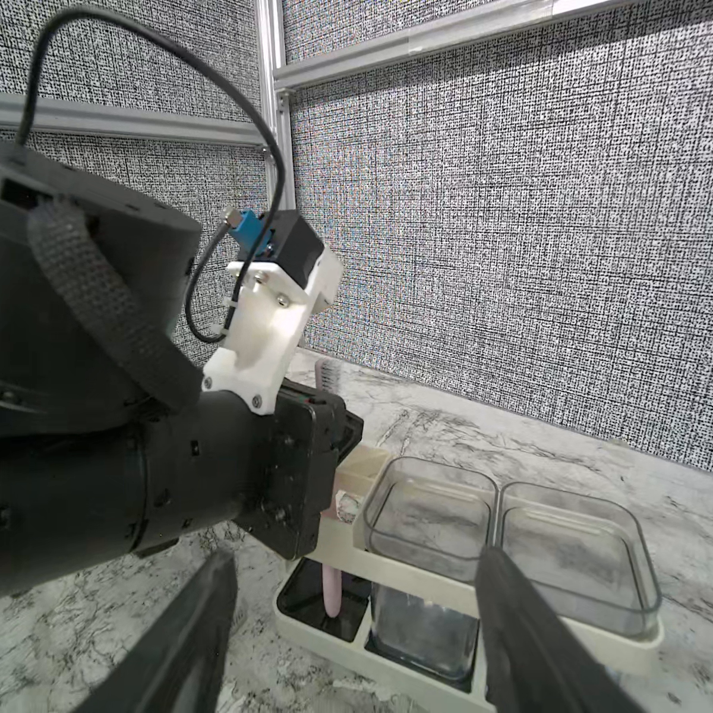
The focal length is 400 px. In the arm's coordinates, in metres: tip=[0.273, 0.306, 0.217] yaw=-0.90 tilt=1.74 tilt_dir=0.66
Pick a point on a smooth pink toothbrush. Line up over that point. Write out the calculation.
Smooth pink toothbrush: at (332, 589)
Where the gripper would land: below the image
Offset right in the image ≈ -0.027 m
Offset up in the image ≈ 0.141 m
Image right, in the arm's axes = (cos(yaw), sin(yaw)) = (cos(-0.90), sin(-0.90)) = (0.622, -0.783)
Image up, in the arm's axes = (-sin(yaw), cos(yaw)) = (0.783, 0.622)
Move = offset right × image right + offset up × image up = -0.027 × (0.622, -0.783) + 0.141 × (0.783, 0.622) = (0.094, 0.109) m
Goal = tip + move = (0.273, 0.306) + (0.094, 0.109) = (0.367, 0.415) m
Length of the move = √(0.094² + 0.109²) = 0.144 m
Lined up already (within 0.02 m)? 0.144 ≥ 0.02, so no
